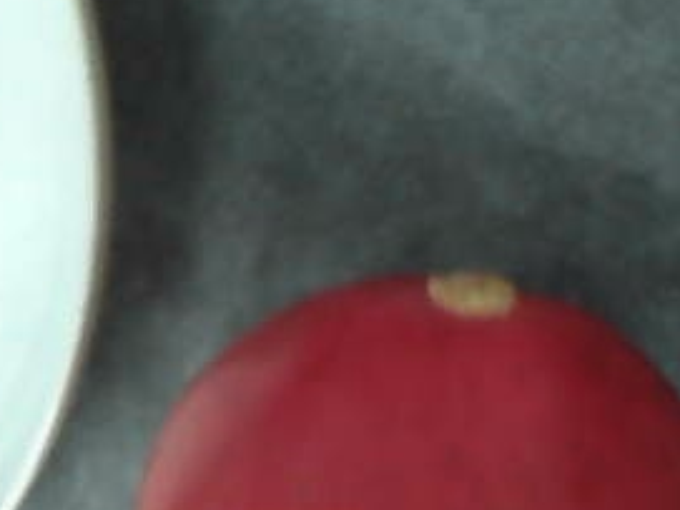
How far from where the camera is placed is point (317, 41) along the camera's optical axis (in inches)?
7.35

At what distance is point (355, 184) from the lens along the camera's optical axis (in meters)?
0.18

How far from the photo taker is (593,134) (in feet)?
0.57

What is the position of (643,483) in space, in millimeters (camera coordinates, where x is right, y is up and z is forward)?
(32, -24, 118)

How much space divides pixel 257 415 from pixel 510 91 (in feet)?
0.25

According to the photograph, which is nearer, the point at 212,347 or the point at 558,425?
the point at 558,425

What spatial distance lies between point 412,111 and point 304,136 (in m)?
0.02

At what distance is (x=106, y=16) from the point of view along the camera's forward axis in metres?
0.20

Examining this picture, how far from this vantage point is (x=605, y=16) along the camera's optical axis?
17.2cm

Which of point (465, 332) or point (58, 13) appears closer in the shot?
point (465, 332)

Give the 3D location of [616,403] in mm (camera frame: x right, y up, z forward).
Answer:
(31, -16, 124)

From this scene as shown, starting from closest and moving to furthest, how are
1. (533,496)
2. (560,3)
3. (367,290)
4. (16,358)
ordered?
(533,496)
(367,290)
(560,3)
(16,358)

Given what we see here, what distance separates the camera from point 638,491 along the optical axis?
11.8 cm

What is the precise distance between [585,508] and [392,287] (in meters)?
0.04

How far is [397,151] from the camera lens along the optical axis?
183mm

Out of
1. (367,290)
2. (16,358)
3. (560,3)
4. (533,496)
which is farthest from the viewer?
(16,358)

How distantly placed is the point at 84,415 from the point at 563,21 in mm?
106

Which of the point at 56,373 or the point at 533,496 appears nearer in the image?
the point at 533,496

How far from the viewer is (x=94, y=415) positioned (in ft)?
0.67

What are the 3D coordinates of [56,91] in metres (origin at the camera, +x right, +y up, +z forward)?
(-0.045, 0.026, 0.187)

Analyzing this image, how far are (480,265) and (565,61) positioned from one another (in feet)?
0.11

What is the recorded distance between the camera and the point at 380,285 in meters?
0.14
